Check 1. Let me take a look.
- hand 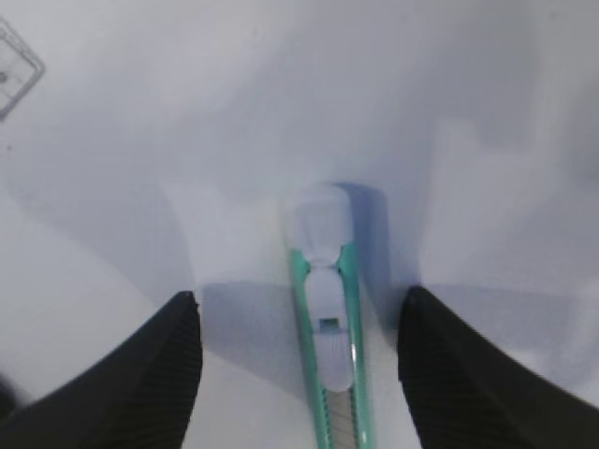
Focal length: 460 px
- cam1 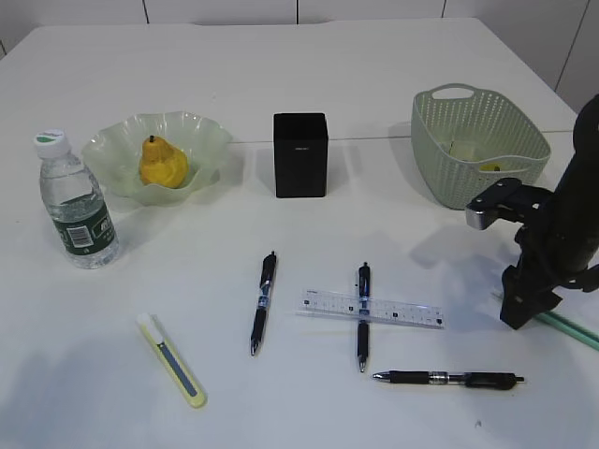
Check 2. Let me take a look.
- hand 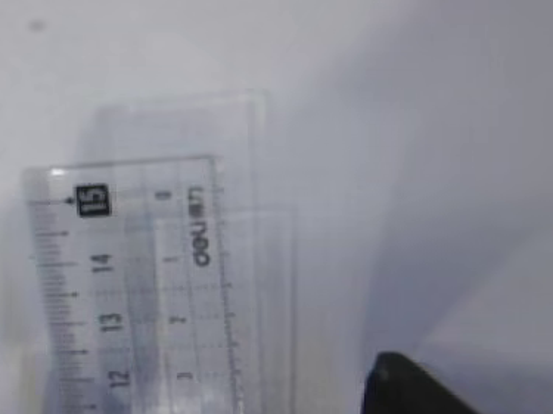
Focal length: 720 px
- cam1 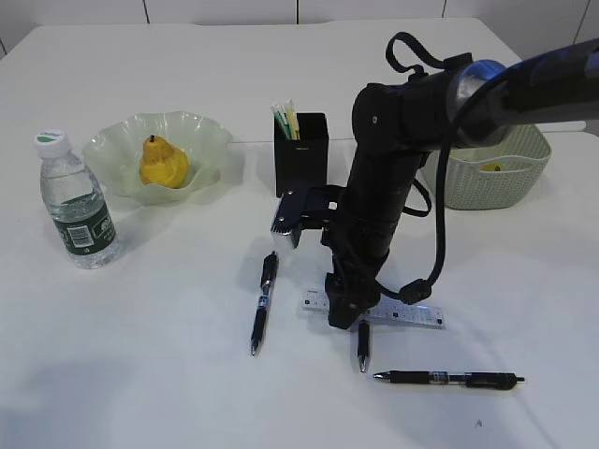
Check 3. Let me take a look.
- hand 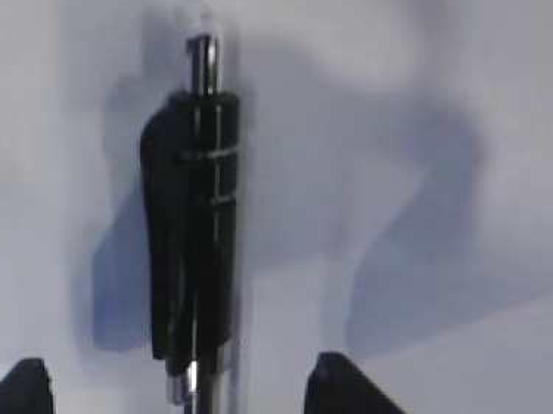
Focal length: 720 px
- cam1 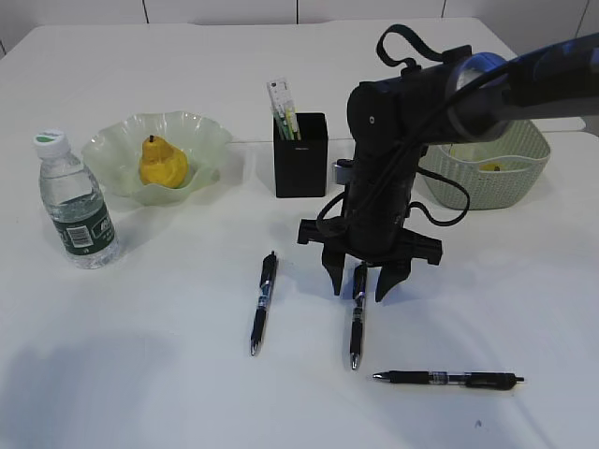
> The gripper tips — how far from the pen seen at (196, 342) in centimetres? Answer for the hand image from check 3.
Approx. 0.7 cm.
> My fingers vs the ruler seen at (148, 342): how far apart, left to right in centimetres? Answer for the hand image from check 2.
0.4 cm to the left.
